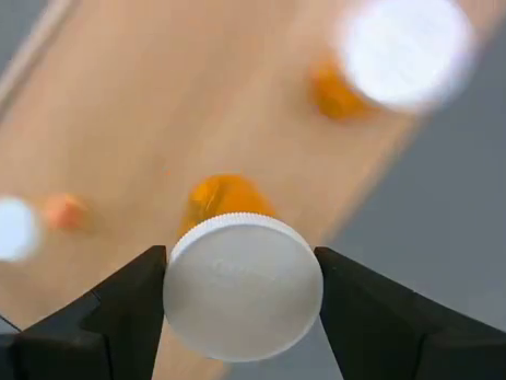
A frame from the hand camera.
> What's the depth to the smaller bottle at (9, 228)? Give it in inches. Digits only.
5.7
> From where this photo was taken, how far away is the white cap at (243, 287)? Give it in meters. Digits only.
0.094
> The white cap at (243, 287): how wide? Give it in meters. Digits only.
0.042
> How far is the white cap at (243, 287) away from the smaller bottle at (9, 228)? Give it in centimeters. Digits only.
10.5
